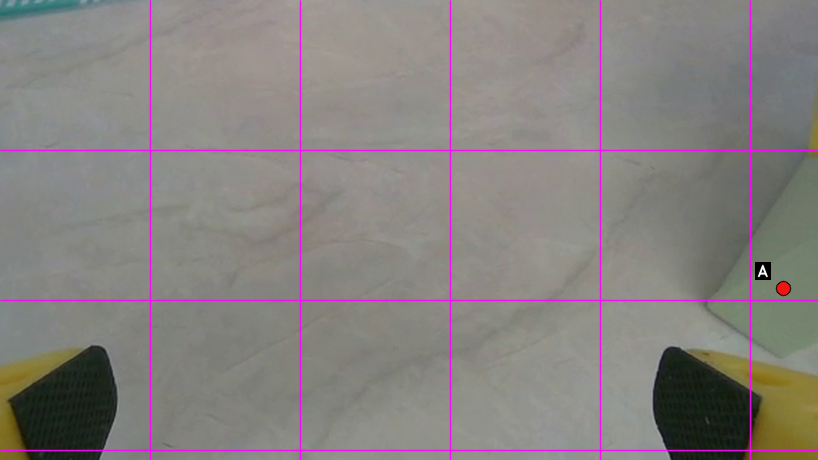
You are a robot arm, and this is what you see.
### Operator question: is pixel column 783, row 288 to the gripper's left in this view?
no

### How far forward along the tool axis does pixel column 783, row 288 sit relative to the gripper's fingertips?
About 13.4 cm.

